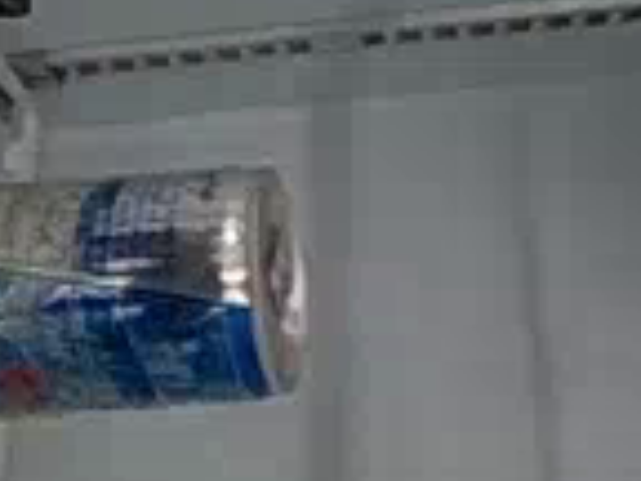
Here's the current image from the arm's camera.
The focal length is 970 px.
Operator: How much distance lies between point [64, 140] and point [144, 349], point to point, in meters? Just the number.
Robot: 0.239
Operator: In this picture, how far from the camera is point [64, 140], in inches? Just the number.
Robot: 16.4
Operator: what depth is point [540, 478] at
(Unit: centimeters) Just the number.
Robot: 33.4
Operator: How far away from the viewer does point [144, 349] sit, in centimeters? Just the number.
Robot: 19.8
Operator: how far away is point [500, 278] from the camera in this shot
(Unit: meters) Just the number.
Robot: 0.367
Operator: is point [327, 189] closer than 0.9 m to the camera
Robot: Yes.
